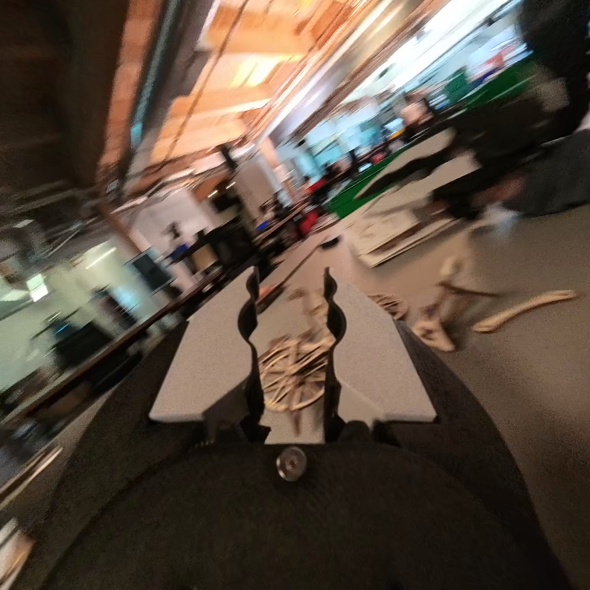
the surface at (537, 202)–the surface at (321, 455) distance:
0.32 m
d_depth(the surface at (537, 202), the surface at (321, 455)):
0.19 m
the surface at (38, 292) observed depth:
4.53 m
the surface at (119, 71) to the surface at (63, 27) straight line:
0.49 m
more distant of the surface at (105, 305) / the surface at (81, 9):
the surface at (105, 305)
